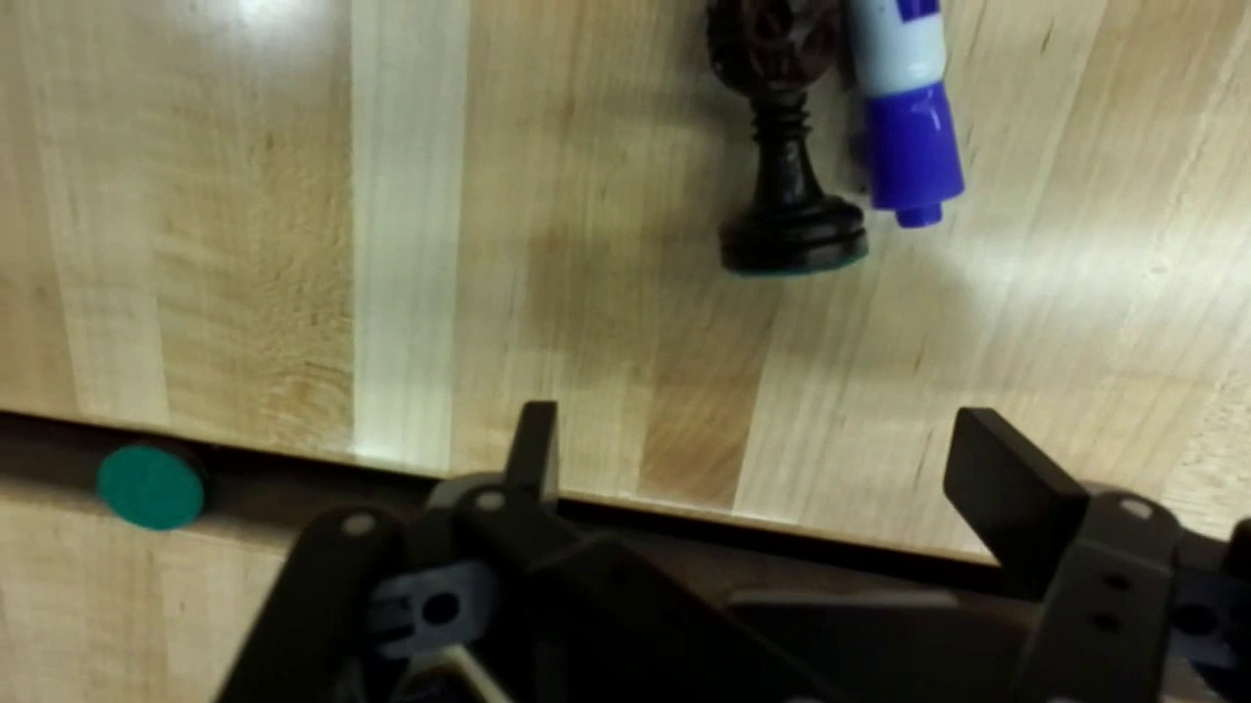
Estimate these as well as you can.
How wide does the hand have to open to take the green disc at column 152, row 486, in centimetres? 3.0
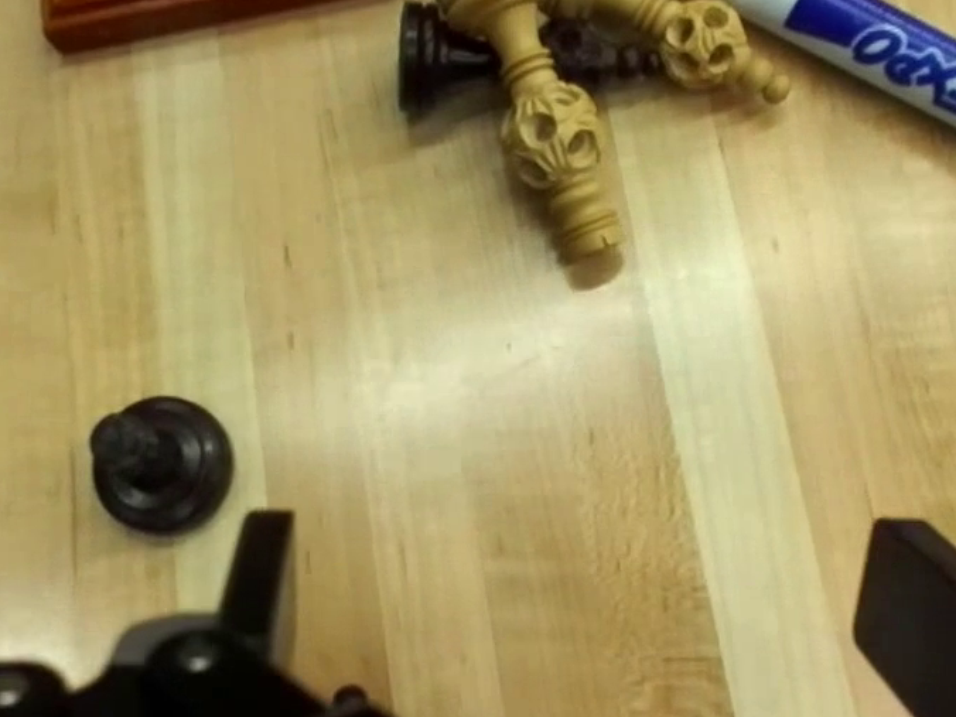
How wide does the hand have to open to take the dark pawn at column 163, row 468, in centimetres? 3.7
